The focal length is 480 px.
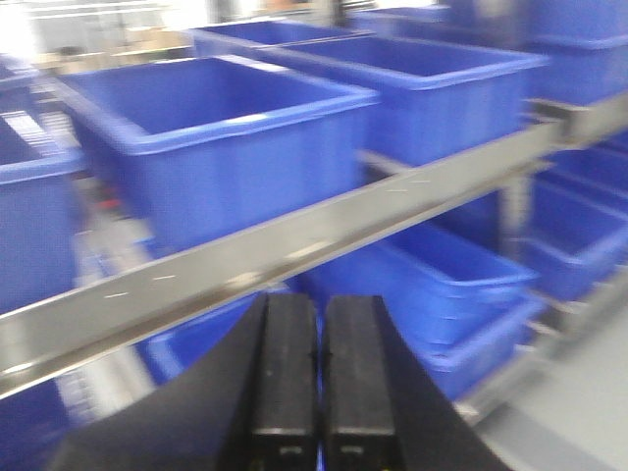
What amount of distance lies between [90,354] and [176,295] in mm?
118

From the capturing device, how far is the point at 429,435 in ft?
0.229

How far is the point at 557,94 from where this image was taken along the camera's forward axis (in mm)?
1132

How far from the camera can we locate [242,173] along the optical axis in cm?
64.4

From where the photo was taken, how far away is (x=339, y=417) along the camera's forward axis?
7.6 centimetres

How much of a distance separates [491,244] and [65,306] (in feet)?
3.847

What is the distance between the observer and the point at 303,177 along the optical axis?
71.4 centimetres

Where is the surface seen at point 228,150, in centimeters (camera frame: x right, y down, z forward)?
(-9.4, -8.2, 62.2)

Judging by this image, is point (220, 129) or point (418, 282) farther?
point (418, 282)

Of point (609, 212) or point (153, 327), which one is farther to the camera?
point (609, 212)

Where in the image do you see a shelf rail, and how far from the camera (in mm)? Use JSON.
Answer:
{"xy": [295, 246], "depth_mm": 718}

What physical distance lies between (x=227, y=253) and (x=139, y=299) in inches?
4.89

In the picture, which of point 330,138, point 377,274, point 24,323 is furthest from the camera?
point 377,274

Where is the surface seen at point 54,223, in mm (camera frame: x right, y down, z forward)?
(-269, 9, 536)

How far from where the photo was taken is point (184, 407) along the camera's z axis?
0.072m

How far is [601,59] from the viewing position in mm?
1071

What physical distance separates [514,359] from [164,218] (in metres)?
1.181

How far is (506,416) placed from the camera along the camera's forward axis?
4.843 feet
